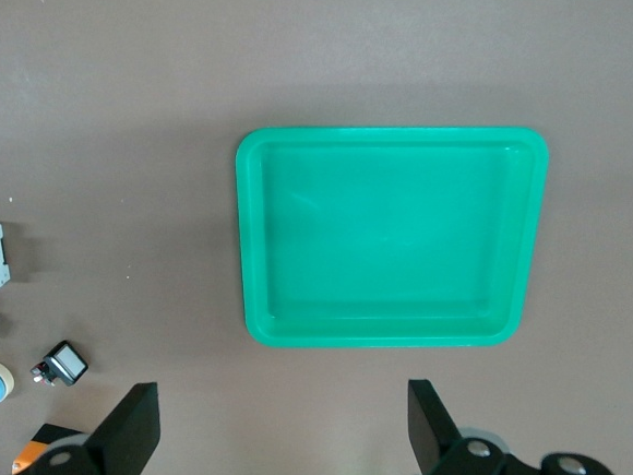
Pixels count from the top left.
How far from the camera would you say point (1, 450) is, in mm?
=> 607mm
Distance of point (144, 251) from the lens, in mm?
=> 505mm
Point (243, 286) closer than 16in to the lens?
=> no
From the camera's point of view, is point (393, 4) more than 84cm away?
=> no
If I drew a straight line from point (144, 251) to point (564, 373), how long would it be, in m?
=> 0.566m
